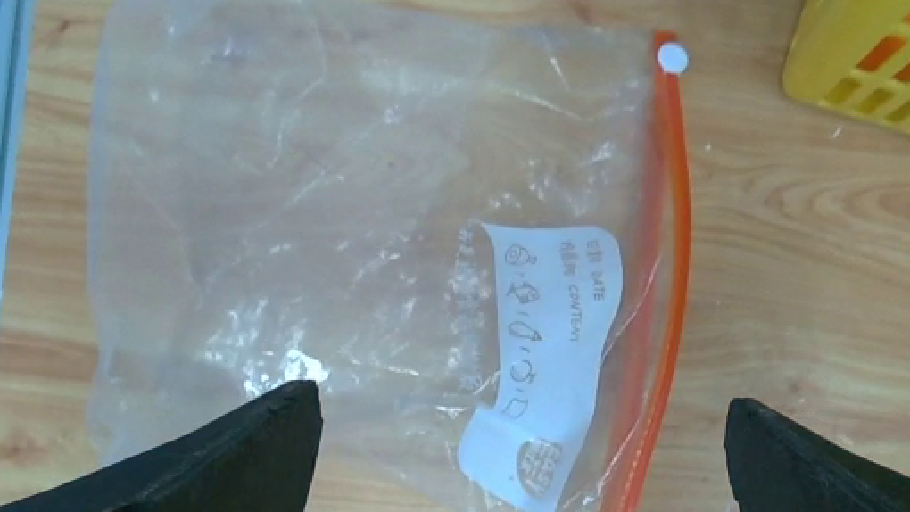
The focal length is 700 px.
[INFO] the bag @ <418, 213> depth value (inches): 14
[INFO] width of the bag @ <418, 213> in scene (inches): 12
